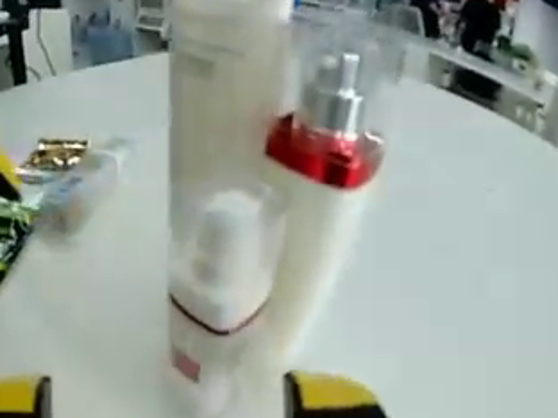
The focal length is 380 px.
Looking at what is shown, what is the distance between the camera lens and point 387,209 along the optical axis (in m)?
0.352

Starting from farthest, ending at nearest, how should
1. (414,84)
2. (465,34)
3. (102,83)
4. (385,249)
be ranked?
(465,34) → (414,84) → (102,83) → (385,249)

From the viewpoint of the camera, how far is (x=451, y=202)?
0.393m

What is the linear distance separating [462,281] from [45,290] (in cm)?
31.1

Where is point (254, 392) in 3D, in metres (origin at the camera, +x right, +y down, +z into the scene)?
(-0.008, 0.093, 0.177)

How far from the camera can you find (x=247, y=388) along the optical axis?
0.583 ft

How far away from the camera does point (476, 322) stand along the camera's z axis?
0.246m

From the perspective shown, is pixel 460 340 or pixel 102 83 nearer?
pixel 460 340

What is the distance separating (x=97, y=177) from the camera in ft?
0.892

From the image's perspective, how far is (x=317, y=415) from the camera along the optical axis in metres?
0.084

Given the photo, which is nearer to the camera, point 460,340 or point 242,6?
point 242,6

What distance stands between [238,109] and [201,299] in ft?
0.240

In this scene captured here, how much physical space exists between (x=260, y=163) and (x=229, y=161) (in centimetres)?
2.2

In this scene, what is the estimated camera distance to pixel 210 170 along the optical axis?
0.156 m

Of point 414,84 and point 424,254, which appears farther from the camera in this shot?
point 414,84

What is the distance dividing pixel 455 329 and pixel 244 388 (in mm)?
157

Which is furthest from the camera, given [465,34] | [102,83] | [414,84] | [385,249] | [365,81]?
[465,34]

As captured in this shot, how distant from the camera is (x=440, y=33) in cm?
383.6

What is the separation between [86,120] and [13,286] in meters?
0.290

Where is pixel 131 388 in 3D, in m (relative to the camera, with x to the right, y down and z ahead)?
(-0.068, 0.091, 0.161)

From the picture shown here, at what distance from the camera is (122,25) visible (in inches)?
126.49

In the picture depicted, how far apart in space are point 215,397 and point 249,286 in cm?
6.2

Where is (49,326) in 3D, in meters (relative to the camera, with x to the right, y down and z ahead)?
(-0.127, 0.069, 0.176)
